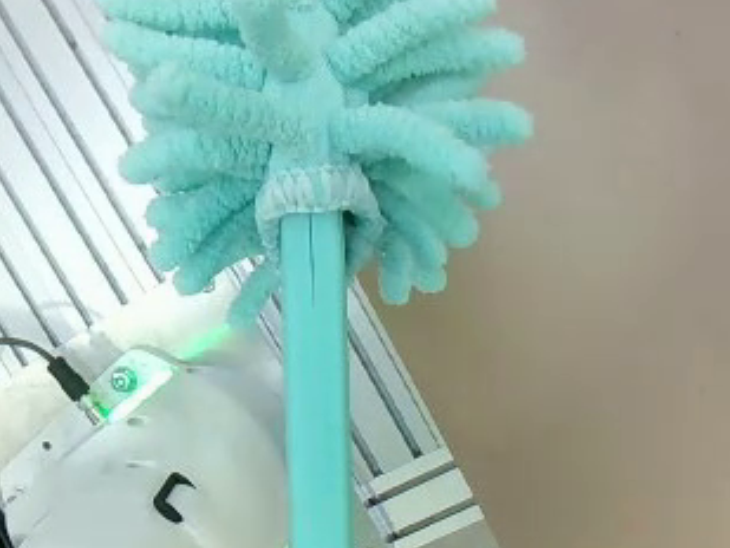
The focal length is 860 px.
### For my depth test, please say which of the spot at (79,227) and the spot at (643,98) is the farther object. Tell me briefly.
The spot at (79,227) is further.

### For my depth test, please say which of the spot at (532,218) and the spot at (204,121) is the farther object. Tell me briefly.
The spot at (532,218) is further.

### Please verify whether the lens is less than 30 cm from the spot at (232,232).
Yes

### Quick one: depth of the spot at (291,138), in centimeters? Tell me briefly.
Approximately 12.7 cm.

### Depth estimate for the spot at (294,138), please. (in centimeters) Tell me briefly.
Around 12.7 cm.

